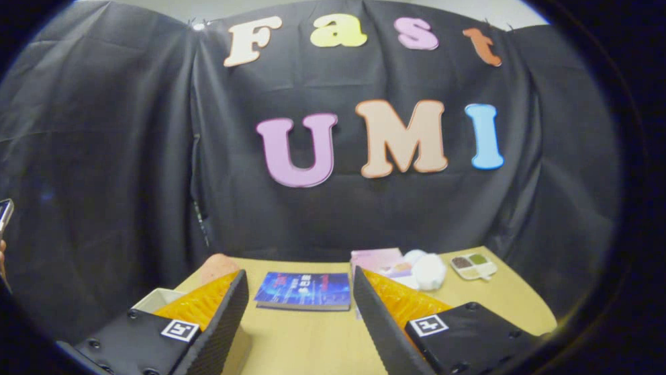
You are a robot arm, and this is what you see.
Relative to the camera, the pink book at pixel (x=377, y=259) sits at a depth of 61 cm.
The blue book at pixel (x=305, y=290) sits 54 cm from the camera.
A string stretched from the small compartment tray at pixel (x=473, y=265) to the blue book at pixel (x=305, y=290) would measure 57 cm.
